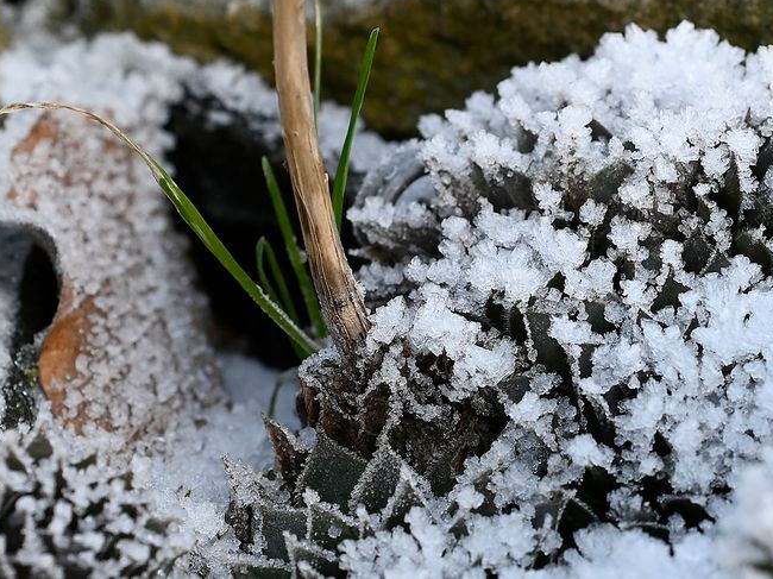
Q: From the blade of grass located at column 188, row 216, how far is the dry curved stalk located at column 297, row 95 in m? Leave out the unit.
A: 0.033
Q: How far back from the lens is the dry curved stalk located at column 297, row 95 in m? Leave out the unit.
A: 0.188
